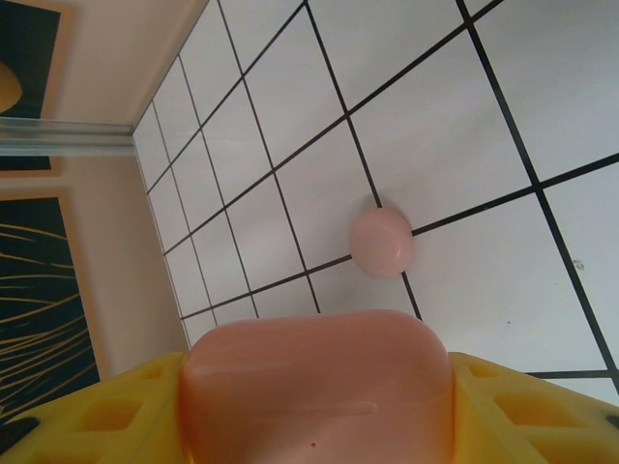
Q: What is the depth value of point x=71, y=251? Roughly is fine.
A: 56 centimetres
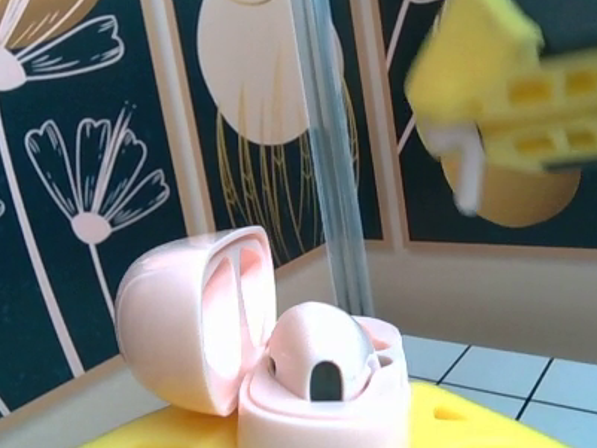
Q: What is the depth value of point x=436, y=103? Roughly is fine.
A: 15 centimetres
